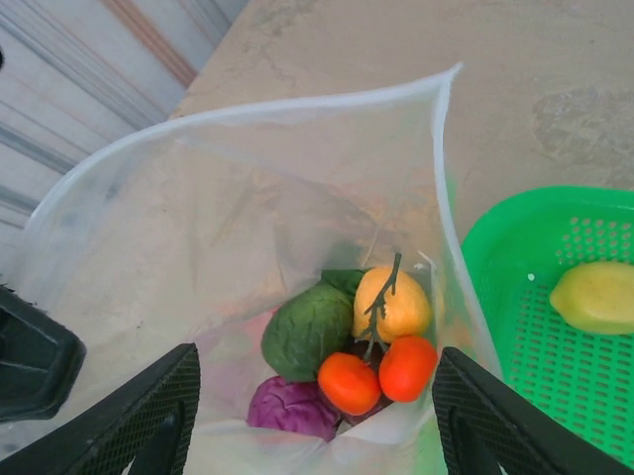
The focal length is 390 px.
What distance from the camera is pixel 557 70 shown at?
1.279ft

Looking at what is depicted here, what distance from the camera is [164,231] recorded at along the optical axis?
50.5cm

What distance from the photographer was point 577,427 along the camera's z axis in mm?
290

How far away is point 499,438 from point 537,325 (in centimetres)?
29.9

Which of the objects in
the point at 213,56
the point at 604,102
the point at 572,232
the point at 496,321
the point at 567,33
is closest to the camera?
the point at 572,232

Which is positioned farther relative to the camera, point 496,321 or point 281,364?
point 496,321

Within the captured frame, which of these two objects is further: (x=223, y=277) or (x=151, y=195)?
(x=151, y=195)

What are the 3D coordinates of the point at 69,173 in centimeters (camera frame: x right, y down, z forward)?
(-35.1, -8.8, 55.6)

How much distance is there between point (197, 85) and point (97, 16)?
14.6cm

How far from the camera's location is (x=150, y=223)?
0.518 meters

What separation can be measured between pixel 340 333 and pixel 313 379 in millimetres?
41

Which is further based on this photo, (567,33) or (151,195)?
(151,195)

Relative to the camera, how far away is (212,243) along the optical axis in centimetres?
46.8

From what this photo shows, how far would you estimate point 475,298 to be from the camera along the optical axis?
0.270 metres

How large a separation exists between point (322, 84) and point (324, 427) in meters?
0.392

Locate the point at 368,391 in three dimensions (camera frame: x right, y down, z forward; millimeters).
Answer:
(34, 101, 250)

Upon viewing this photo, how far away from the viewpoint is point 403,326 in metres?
0.260

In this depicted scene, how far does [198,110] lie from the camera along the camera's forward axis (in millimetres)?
559

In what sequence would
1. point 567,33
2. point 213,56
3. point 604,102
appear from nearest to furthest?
point 604,102 < point 567,33 < point 213,56

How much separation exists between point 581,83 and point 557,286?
0.217 m

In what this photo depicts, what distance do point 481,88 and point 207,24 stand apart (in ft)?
1.505

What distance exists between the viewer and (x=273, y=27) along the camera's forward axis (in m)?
0.560

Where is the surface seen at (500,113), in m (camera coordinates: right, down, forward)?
(0.190, -0.124, 0.396)
